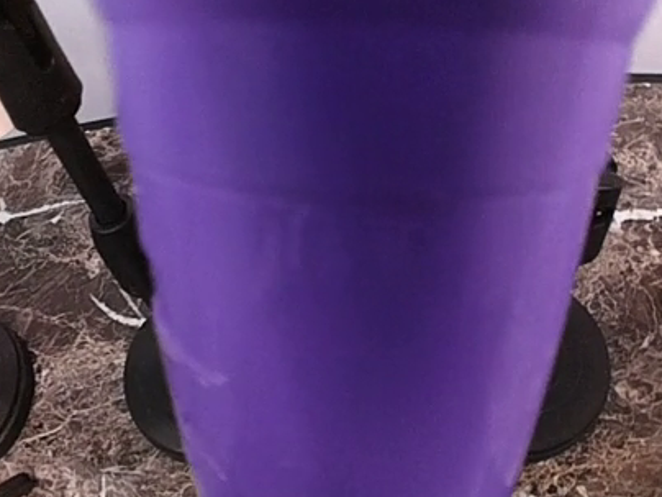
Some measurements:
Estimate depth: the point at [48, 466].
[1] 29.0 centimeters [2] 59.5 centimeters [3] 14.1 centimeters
1
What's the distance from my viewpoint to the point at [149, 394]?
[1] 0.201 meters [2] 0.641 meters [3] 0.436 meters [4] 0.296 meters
4
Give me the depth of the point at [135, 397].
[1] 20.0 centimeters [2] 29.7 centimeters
2
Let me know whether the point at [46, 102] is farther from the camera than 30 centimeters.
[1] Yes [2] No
2
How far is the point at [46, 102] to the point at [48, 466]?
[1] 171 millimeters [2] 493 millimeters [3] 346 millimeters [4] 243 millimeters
4
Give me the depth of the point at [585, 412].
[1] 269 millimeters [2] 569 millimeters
1
